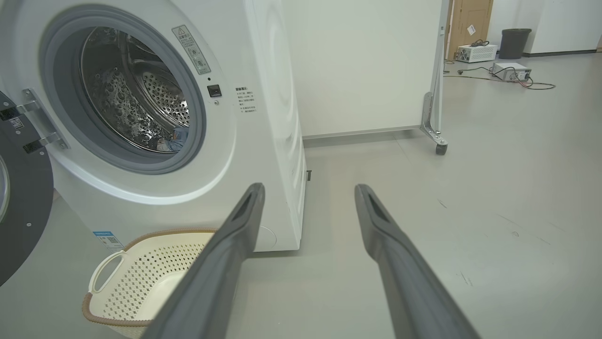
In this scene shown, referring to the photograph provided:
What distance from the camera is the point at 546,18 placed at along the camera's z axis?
7.161ft

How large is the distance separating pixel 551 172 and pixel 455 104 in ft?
2.890

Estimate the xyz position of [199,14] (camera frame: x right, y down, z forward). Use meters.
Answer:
(-0.158, -0.269, 0.352)

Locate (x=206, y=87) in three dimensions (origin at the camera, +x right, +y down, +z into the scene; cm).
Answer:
(-17.9, -18.7, 43.2)

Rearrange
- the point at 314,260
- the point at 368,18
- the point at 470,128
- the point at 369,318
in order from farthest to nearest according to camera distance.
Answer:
1. the point at 470,128
2. the point at 368,18
3. the point at 314,260
4. the point at 369,318

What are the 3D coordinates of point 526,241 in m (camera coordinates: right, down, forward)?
(0.616, 0.149, 0.609)

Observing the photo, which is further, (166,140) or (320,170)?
(320,170)

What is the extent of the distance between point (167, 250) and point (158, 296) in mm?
124

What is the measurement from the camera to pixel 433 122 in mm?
1144

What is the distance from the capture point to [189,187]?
56.1cm

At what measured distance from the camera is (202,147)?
503mm

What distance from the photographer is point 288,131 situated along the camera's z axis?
627mm

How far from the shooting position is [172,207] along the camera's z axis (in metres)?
0.575

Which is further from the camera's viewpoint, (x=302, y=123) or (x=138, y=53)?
(x=302, y=123)

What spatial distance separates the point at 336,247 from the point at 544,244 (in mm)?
559

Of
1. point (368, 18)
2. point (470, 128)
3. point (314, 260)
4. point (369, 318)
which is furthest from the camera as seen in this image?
point (470, 128)

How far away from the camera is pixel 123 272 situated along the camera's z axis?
566mm

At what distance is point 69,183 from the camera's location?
55.6 centimetres

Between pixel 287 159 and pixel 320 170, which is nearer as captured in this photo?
pixel 287 159

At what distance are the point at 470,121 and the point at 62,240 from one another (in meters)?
2.034

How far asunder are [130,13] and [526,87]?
235.0cm

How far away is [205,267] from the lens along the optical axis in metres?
0.068

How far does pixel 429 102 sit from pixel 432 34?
28.0 cm
